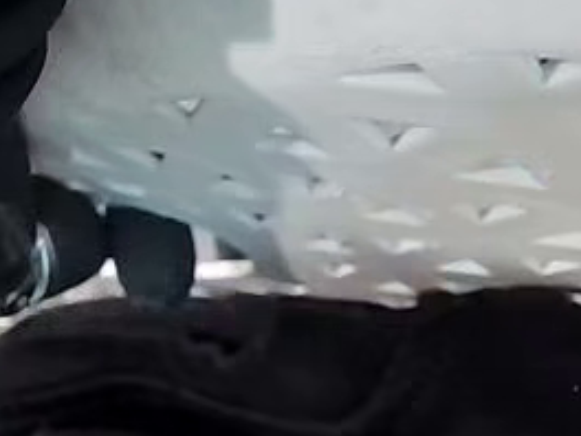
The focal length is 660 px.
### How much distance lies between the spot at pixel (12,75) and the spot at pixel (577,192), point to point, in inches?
My estimate is 2.7 in.

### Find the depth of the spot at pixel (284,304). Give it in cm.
I'd estimate 12.8 cm.

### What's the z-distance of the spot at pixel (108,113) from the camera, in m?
0.087 m.

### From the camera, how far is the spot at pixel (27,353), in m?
It's about 0.140 m away.

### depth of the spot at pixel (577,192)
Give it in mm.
I'd estimate 83 mm.

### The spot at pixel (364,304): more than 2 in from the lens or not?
Yes

